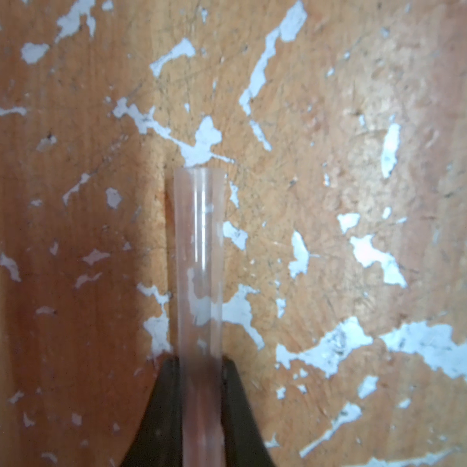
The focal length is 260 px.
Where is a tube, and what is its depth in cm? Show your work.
Position in the image: (192, 276)
Edges: (178, 317), (221, 317)
Apparent size = 221 − 178 = 43 px
True size ≈ 1.5 cm
Depth = focal length × true size ÷ apparent size = 260 × 1.5 ÷ 43 = 9.1 cm
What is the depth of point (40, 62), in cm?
8.8
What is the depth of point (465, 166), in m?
0.078
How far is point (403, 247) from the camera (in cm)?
8.4
